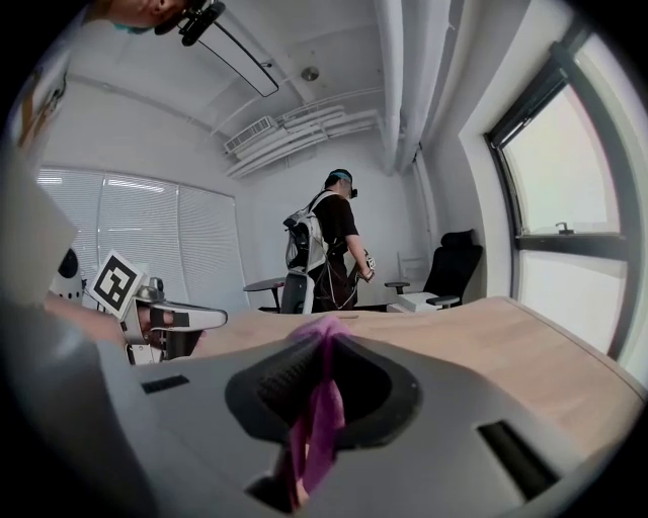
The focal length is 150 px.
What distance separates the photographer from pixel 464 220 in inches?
41.61

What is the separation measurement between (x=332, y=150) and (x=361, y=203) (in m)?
1.055

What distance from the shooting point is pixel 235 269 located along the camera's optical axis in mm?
2496

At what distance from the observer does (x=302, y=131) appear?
1761mm

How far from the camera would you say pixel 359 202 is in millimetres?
2098

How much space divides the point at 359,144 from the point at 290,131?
1.064 m

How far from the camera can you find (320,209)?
0.951 m

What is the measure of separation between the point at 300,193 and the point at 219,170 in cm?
159.6

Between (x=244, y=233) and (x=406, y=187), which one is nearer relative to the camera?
(x=406, y=187)

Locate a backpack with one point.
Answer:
[305,242]

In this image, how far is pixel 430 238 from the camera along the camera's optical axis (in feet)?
4.931

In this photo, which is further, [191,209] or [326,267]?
[191,209]

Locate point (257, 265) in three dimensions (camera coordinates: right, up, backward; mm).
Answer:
(-1298, -103, -2703)

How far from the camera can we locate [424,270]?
5.988 ft

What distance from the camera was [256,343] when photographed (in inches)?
18.38

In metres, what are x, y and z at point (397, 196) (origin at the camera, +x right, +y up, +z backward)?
(0.959, 0.871, -1.913)

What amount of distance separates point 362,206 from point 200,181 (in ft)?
8.538

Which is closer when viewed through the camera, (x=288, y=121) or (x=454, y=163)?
(x=454, y=163)
